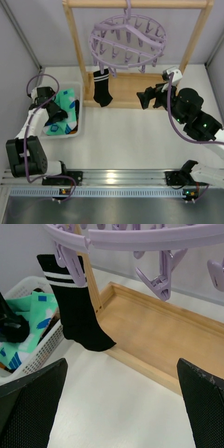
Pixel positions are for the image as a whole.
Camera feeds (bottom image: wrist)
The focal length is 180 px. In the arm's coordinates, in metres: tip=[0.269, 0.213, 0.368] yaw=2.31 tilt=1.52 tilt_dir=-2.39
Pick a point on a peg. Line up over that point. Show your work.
Peg: at (70, 259)
Spot straight below the gripper: (138, 434)
Error right in the image ≈ -0.061 m
Error up in the image ≈ 0.132 m
Image right, in the arm's axes = (cos(yaw), sin(yaw)) = (cos(2.31), sin(2.31)) = (-0.674, 0.739)
Image up, in the arm's axes = (-sin(yaw), cos(yaw)) = (-0.739, -0.674)
Move = error right * image right + error up * image up = -0.061 * (-0.674, 0.739) + 0.132 * (-0.739, -0.674) = (-0.056, -0.134) m
Target = tip + move = (0.269, 0.213) + (-0.056, -0.134) = (0.213, 0.079) m
Distance to move = sqrt((-0.056)^2 + (-0.134)^2) = 0.145 m
Lined up before moving (within 0.02 m)? 0.145 >= 0.02, so no
